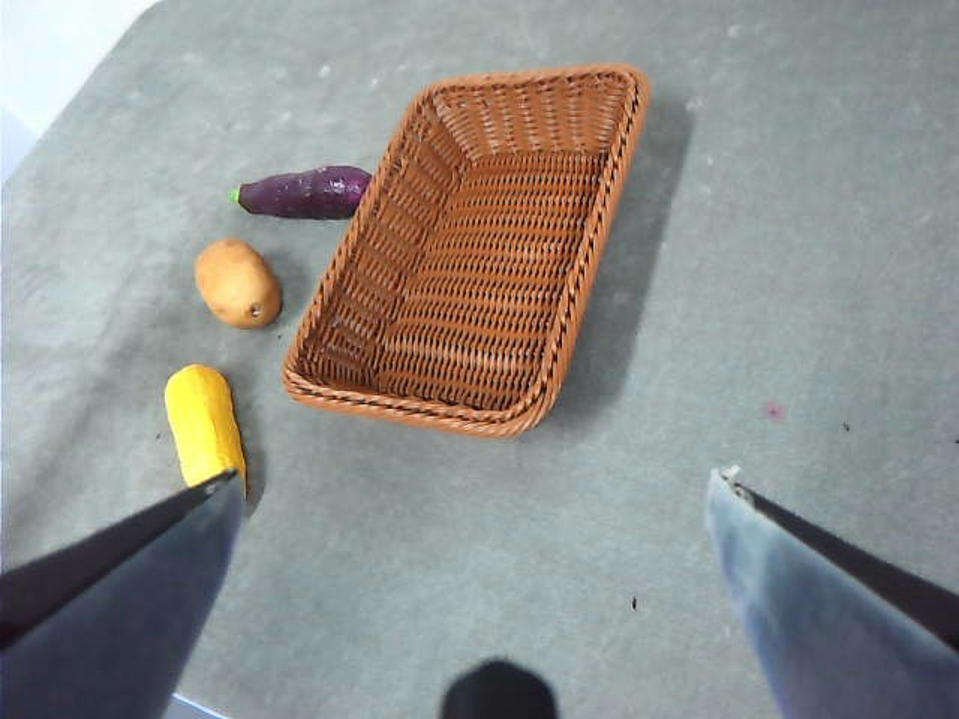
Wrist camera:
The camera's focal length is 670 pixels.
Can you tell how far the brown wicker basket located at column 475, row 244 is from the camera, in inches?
20.1
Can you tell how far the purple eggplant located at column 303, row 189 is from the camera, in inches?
22.7
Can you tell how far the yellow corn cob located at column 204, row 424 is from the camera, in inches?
19.0
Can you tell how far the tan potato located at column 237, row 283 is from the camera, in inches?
20.6
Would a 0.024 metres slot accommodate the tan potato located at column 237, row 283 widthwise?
Nope
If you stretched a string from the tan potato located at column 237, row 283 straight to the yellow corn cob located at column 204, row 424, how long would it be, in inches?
4.4
